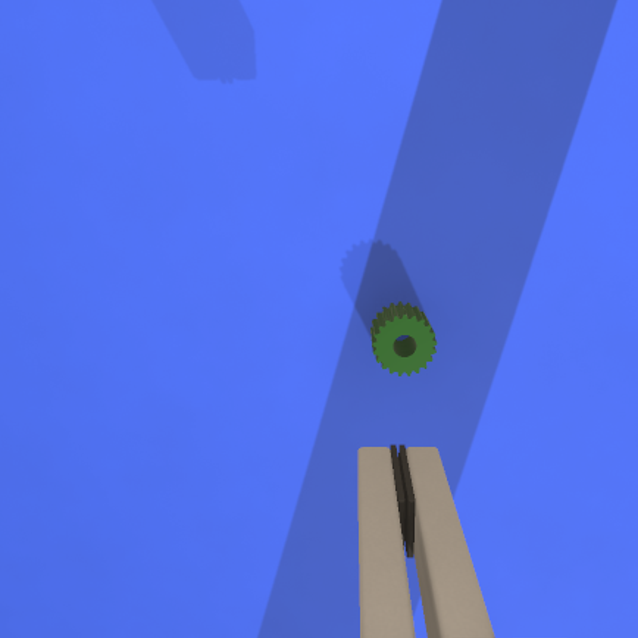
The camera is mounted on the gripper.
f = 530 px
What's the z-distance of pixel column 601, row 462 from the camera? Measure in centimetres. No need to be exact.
26
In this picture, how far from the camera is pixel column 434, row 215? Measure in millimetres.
232
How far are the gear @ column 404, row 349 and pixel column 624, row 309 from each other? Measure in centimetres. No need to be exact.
11
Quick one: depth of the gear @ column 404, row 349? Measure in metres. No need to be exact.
0.24
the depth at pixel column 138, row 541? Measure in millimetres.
289
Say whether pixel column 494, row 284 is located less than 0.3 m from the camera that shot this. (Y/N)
Y
